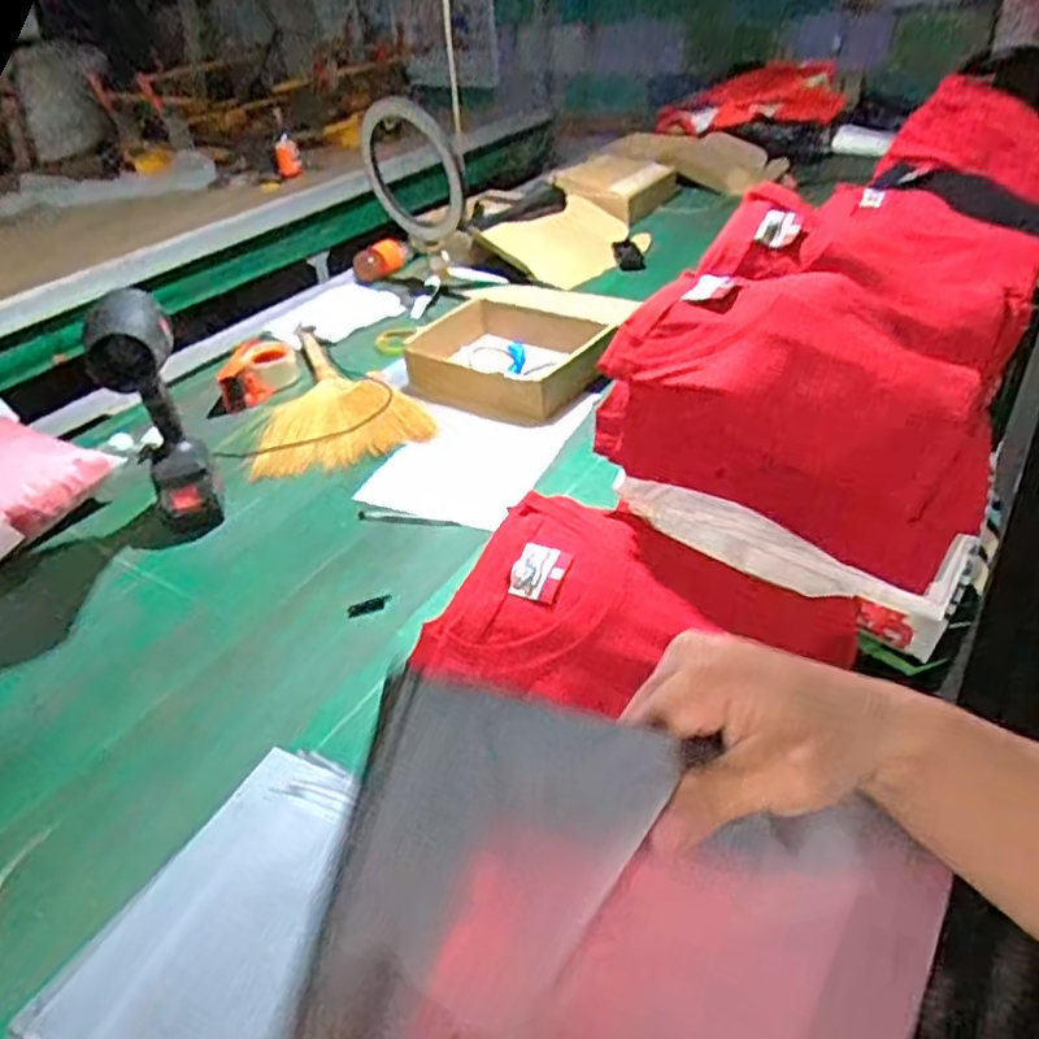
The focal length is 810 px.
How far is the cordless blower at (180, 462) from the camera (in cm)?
97.8
